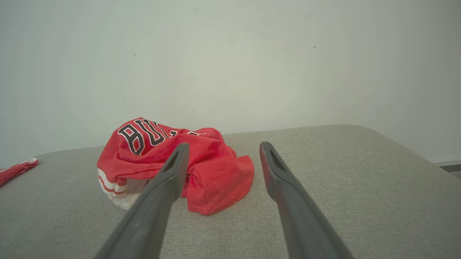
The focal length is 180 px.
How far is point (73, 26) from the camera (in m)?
0.529
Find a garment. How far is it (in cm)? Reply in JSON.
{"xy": [143, 143], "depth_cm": 27.0}
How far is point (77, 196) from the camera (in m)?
0.295
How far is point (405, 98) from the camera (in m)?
0.571
